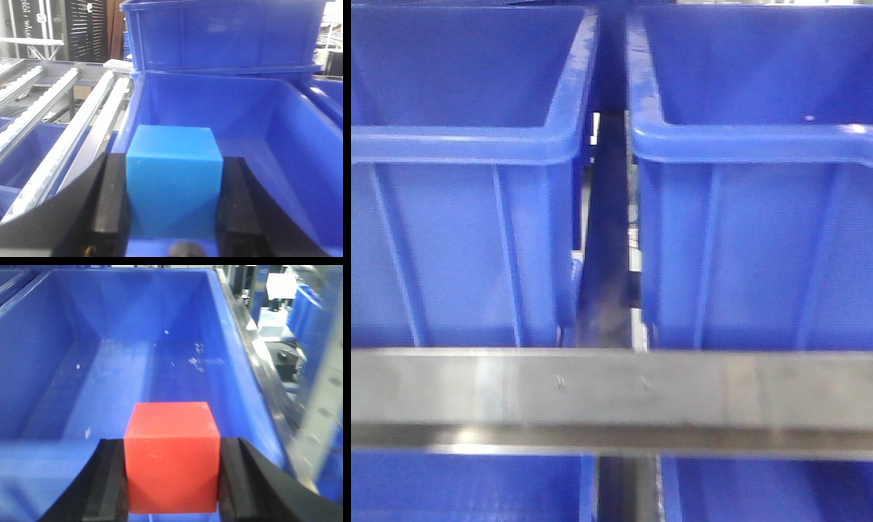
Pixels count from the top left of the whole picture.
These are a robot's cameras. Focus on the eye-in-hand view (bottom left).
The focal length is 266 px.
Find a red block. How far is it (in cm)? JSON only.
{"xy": [171, 453], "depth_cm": 9.5}
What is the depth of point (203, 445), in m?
0.094
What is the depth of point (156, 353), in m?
0.620
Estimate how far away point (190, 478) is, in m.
0.099
